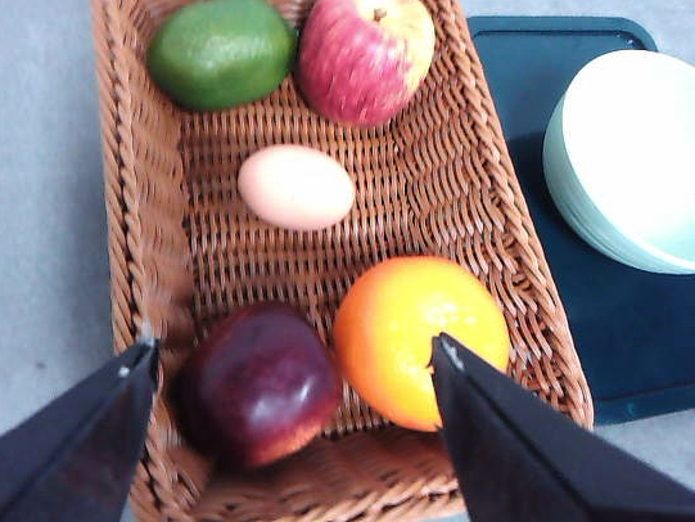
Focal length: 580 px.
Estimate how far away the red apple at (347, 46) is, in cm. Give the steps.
Real size ≈ 6.7 cm
Opposite edges: (303, 29), (422, 77)
Size in pixels = √((422 − 303)² + (77 − 29)²) = 128 px
Depth = focal length × real size / size in pixels = 580 × 6.7 / 128 = 30.4 cm
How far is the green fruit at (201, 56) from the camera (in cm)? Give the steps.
Real size ≈ 7.8 cm
Opposite edges: (149, 68), (294, 37)
Size in pixels = √((294 − 149)² + (68 − 37)²) = 148 px
Depth = focal length × real size / size in pixels = 580 × 7.8 / 148 = 30.6 cm
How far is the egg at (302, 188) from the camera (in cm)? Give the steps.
Real size ≈ 5.9 cm
Opposite edges: (239, 176), (354, 199)
Size in pixels = √((354 − 239)² + (199 − 176)²) = 117 px
Depth = focal length × real size / size in pixels = 580 × 5.9 / 117 = 29.2 cm
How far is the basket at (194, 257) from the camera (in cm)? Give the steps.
Real size ≈ 19.8 cm
Opposite edges: (109, 233), (526, 207)
Size in pixels = √((526 − 109)² + (233 − 207)²) = 418 px
Depth = focal length × real size / size in pixels = 580 × 19.8 / 418 = 27.5 cm
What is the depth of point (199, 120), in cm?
33.0
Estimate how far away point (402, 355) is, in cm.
24.6
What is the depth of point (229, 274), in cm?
30.1
